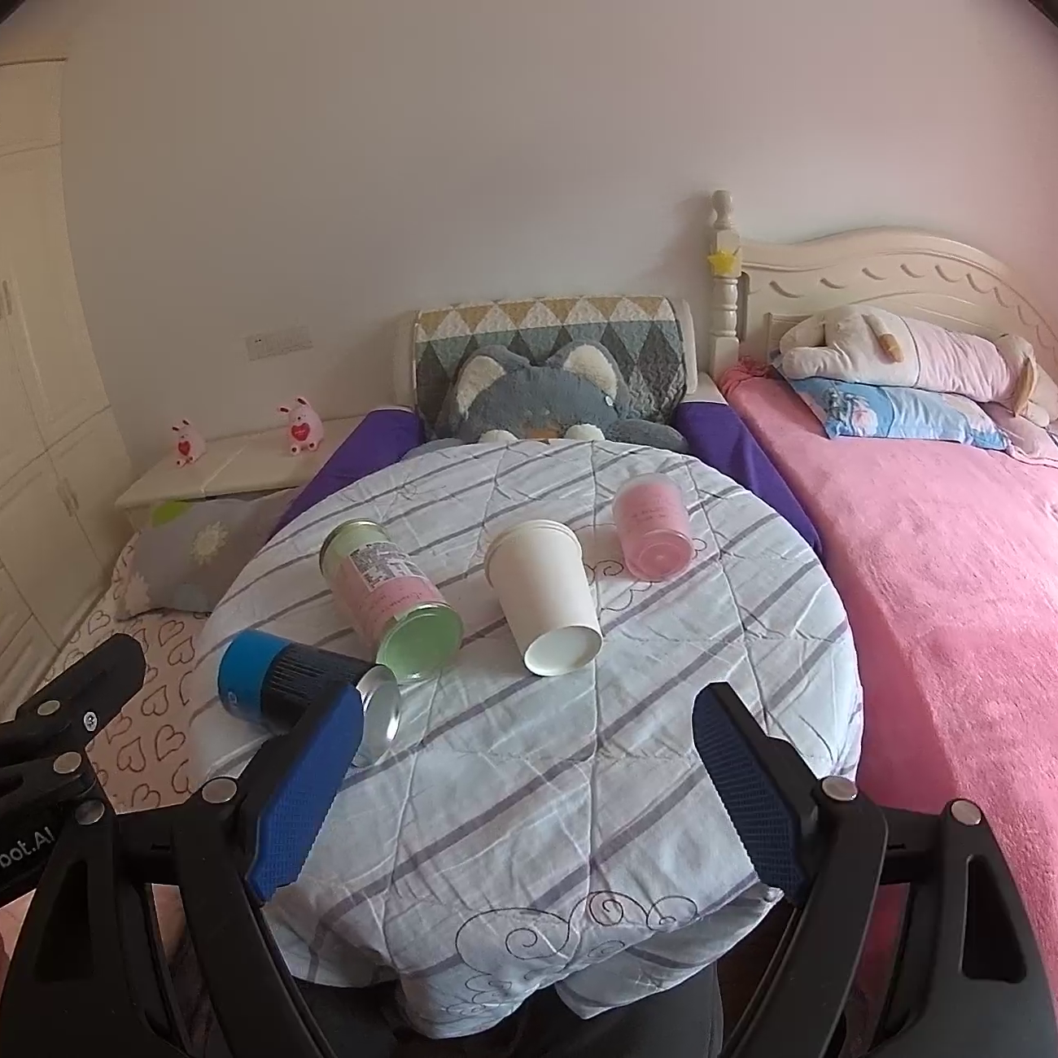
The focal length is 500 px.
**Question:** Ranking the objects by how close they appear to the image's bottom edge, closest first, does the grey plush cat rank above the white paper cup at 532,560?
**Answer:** No.

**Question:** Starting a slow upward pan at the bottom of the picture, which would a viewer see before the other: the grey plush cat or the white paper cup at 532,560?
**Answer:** The white paper cup.

